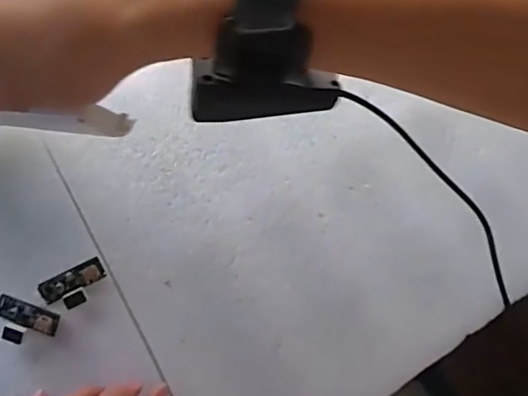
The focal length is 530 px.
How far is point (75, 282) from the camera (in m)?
0.31
